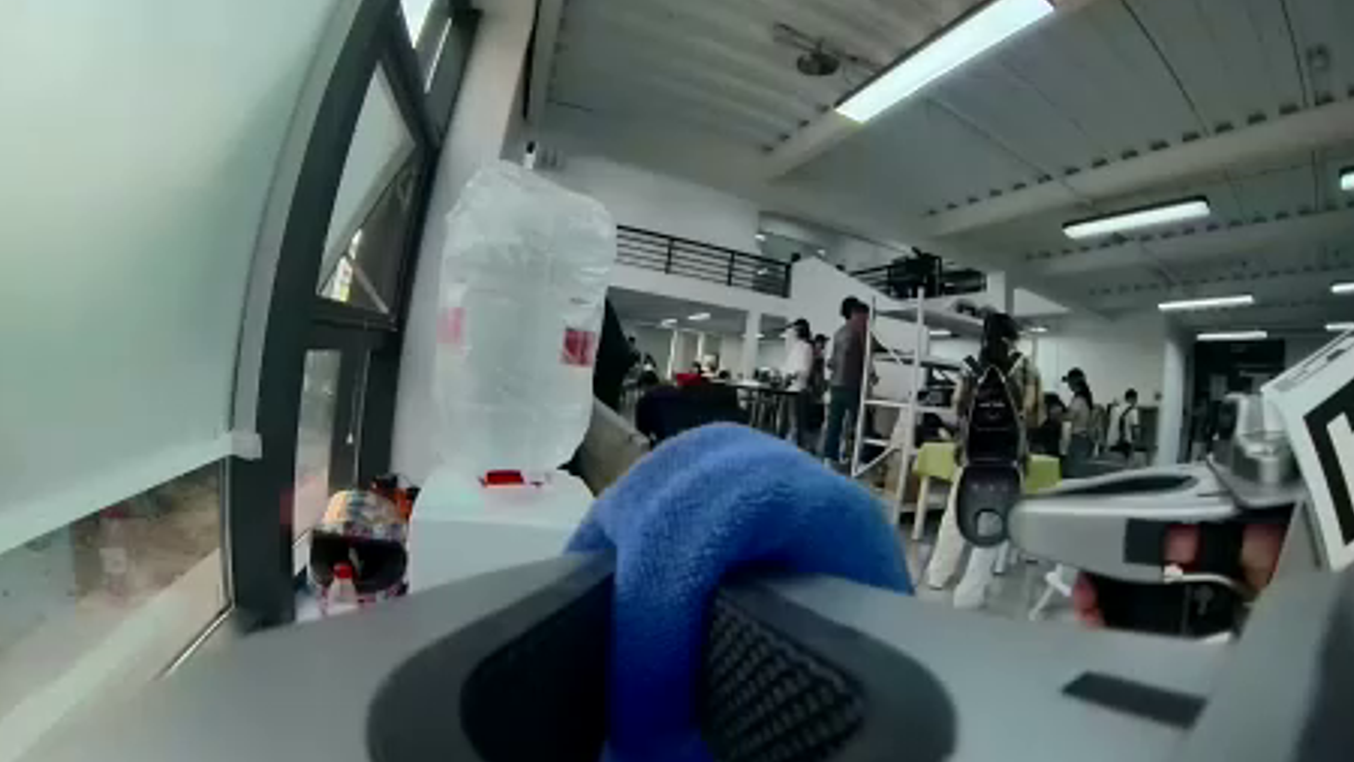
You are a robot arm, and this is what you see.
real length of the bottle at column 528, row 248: 15.9in
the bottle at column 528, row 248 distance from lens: 23.4in
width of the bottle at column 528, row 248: 9.1in
